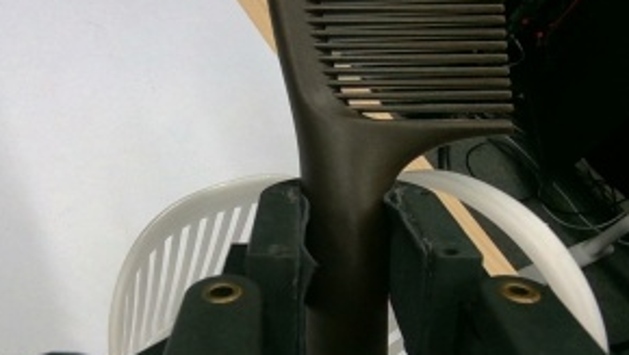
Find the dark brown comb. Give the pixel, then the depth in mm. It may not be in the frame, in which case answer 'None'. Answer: 356,137, 85 millimeters
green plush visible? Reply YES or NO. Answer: NO
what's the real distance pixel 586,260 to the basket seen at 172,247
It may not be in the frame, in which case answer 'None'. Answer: Measured point to point, pixel 586,260 and the basket seen at 172,247 are 1505 millimeters apart.
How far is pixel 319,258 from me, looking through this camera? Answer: The range from the camera to pixel 319,258 is 88 millimeters.
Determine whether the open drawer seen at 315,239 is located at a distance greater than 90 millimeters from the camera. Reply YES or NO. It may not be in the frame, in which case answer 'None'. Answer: None
